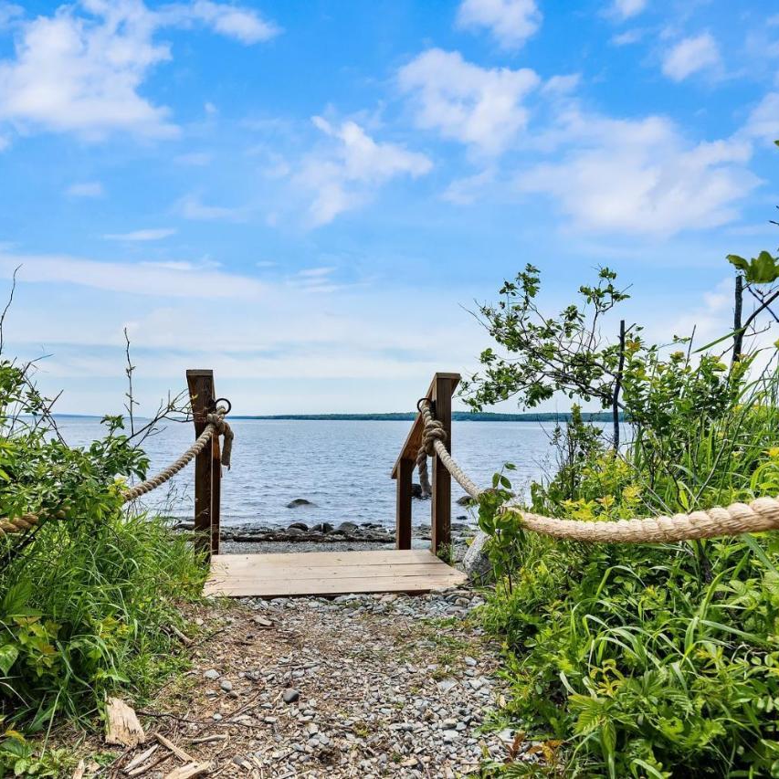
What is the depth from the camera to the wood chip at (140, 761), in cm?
263.3
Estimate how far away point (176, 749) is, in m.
2.742
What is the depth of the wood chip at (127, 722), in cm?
278.7
